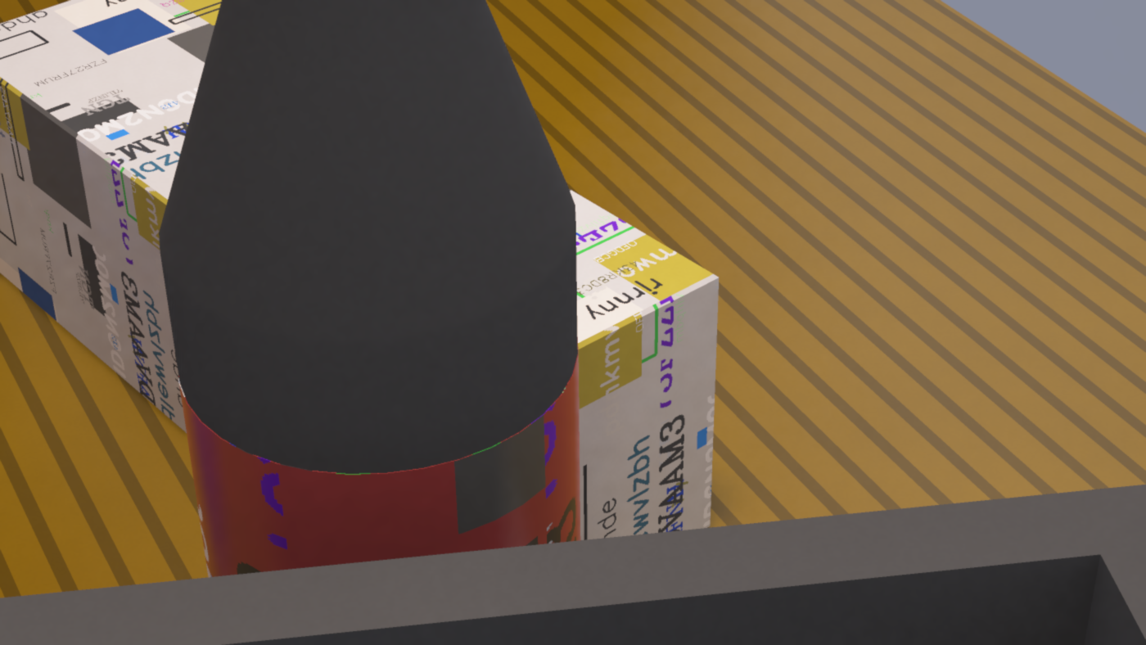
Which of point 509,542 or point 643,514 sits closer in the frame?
point 509,542

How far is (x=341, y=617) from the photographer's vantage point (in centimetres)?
24.7

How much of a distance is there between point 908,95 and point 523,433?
13.68 inches

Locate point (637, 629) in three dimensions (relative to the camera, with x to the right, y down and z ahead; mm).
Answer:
(8, 38, 251)

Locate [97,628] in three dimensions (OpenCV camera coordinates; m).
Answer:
(-0.058, 0.037, 0.246)

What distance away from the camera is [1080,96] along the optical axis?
60.8 cm

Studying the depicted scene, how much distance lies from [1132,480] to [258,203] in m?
0.260

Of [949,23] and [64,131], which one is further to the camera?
[949,23]

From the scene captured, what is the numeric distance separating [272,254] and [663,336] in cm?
15.0

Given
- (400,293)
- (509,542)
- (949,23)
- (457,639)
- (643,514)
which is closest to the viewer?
(457,639)

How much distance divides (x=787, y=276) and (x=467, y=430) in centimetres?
25.8

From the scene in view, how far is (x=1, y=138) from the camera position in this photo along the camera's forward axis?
49.6cm

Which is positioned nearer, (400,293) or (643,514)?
(400,293)

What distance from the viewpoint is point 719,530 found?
25.9 cm

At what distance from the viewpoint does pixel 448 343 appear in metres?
0.273

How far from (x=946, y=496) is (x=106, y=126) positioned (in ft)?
0.681

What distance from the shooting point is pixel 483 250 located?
0.893 feet

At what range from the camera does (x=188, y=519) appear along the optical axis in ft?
1.484

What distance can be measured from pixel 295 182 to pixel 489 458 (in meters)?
0.050

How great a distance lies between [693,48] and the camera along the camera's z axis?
0.636 meters

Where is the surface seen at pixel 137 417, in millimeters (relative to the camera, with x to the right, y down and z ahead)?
(-104, 22, 483)

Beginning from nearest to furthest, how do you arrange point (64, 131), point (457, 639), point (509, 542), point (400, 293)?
point (457, 639)
point (400, 293)
point (509, 542)
point (64, 131)

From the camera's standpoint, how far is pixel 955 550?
0.839 ft
